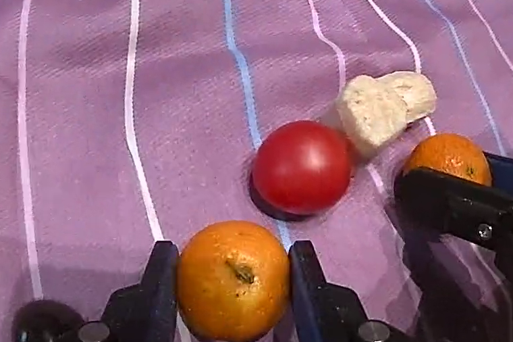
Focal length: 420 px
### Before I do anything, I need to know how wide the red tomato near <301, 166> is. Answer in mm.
~33 millimeters

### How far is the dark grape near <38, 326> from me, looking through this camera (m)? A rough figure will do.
~0.10 meters

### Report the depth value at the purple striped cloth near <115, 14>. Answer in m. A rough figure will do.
~0.16 meters

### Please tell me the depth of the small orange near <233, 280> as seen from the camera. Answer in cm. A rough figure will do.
~10 centimeters

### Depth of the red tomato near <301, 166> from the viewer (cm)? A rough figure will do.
~13 centimeters

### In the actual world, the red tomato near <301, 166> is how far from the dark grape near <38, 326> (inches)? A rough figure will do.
~4 inches

